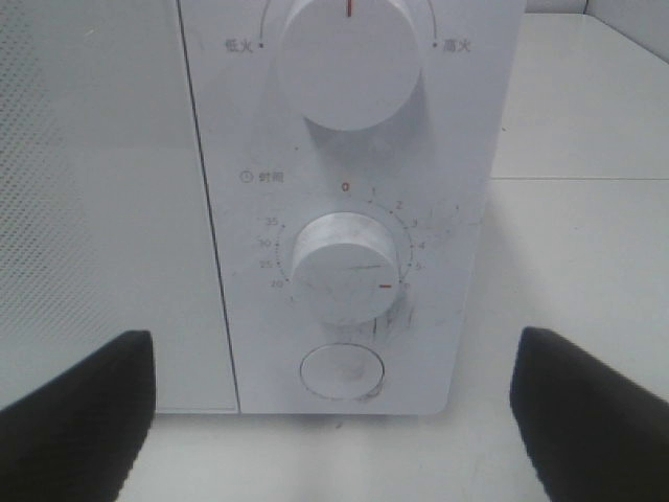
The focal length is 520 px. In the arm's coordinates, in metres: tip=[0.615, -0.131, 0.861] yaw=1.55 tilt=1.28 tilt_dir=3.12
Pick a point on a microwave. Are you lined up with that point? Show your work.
Microwave: at (245, 180)
Where the gripper would land, going straight down: below the image
Error right in the image ~ -0.029 m
Error up in the image ~ 0.071 m
Image right, in the arm's axes = (cos(yaw), sin(yaw)) = (cos(1.55), sin(1.55)) = (0.021, 1.000)
Image up, in the arm's axes = (-sin(yaw), cos(yaw)) = (-1.000, 0.021)
Move = error right * image right + error up * image up = -0.029 * (0.021, 1.000) + 0.071 * (-1.000, 0.021) = (-0.072, -0.028) m
Goal = tip + move = (0.615, -0.131) + (-0.072, -0.028) = (0.543, -0.159) m
Distance to move = sqrt((-0.072)**2 + (-0.028)**2) = 0.077 m
Lined up (within 0.02 m)? 0.077 >= 0.02, so no
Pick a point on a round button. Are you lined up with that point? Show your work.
Round button: at (342, 370)
Where the gripper would land, going straight down: below the image
Error right in the image ~ 0.008 m
Error up in the image ~ 0.064 m
Image right, in the arm's axes = (cos(yaw), sin(yaw)) = (cos(1.55), sin(1.55)) = (0.021, 1.000)
Image up, in the arm's axes = (-sin(yaw), cos(yaw)) = (-1.000, 0.021)
Move = error right * image right + error up * image up = 0.008 * (0.021, 1.000) + 0.064 * (-1.000, 0.021) = (-0.064, 0.009) m
Goal = tip + move = (0.615, -0.131) + (-0.064, 0.009) = (0.551, -0.122) m
Distance to move = sqrt((-0.064)**2 + 0.009**2) = 0.065 m
Lined up (within 0.02 m)? 0.065 >= 0.02, so no
